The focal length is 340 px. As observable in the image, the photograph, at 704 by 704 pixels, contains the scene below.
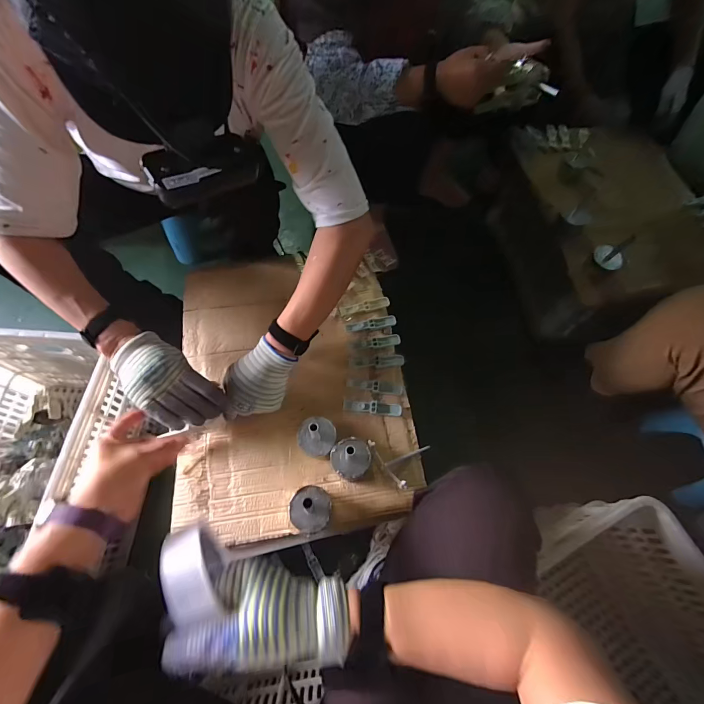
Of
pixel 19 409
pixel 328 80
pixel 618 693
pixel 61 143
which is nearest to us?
pixel 618 693

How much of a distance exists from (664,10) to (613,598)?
2.221 meters

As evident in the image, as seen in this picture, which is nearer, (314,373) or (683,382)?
(314,373)

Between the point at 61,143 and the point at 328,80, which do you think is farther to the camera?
the point at 328,80

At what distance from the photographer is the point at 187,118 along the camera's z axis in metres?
0.335

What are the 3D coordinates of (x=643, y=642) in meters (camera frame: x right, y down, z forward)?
(0.672, 0.671, 0.791)

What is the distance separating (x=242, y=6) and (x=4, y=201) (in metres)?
0.401

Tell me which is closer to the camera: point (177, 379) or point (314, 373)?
point (177, 379)

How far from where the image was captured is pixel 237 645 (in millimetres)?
277

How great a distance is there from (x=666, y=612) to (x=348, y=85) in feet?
4.238

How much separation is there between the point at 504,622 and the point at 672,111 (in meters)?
2.001

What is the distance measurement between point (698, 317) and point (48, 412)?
4.537ft

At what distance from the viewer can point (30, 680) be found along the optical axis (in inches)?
10.56

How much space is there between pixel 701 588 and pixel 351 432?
704 millimetres

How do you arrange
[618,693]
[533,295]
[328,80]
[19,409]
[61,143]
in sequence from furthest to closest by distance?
[533,295] → [19,409] → [328,80] → [61,143] → [618,693]

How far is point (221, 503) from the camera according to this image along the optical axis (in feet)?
1.764

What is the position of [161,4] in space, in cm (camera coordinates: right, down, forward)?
(-16.0, -29.3, 28.9)

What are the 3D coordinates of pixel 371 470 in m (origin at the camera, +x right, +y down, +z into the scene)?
(0.033, 0.197, 0.568)

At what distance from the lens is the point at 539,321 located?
121.6cm

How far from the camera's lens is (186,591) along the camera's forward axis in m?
0.293

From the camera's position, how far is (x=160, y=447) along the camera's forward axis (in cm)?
38.1

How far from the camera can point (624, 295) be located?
0.826 meters

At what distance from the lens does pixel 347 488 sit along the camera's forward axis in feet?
1.821
